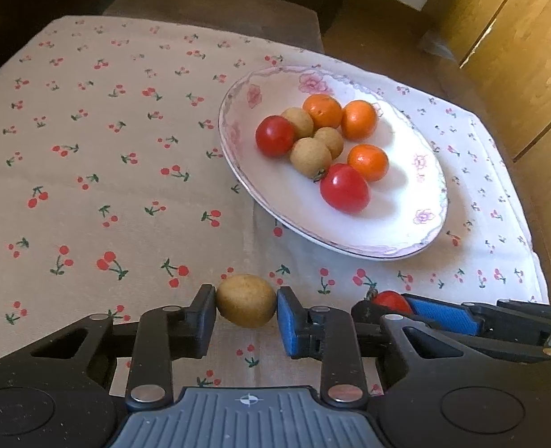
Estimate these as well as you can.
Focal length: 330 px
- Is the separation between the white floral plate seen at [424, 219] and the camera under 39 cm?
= Yep.
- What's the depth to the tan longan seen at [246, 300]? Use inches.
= 5.7
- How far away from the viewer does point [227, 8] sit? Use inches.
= 14.3
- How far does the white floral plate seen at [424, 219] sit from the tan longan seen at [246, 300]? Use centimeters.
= 15.5
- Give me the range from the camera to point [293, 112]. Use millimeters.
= 240
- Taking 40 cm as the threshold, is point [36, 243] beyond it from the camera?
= Nope.
